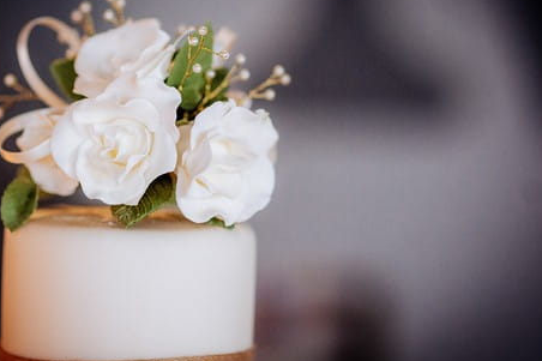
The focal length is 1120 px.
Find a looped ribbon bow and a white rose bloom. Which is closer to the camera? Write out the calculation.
Looped ribbon bow: at (37, 89), depth ≈ 72.6 cm
White rose bloom: at (119, 138), depth ≈ 62.9 cm
Compare the depths: 62.9 < 72.6
Closer: white rose bloom
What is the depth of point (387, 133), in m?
0.846
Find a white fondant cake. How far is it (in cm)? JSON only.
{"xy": [125, 287], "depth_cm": 63.8}
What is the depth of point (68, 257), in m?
0.642
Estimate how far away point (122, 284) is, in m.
0.638
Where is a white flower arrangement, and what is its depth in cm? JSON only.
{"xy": [137, 122], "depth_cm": 63.3}
